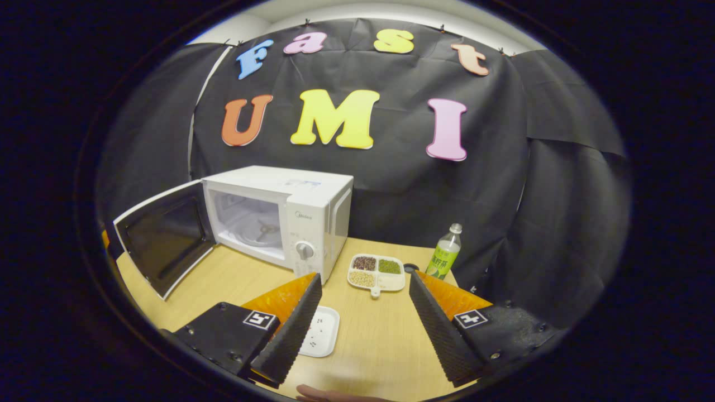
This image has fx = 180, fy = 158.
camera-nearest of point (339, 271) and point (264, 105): Point (339, 271)
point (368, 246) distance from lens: 61.0 cm
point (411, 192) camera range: 62.2 cm
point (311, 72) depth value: 54.0 cm
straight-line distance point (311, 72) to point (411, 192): 71.1 cm
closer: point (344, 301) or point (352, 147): Point (344, 301)
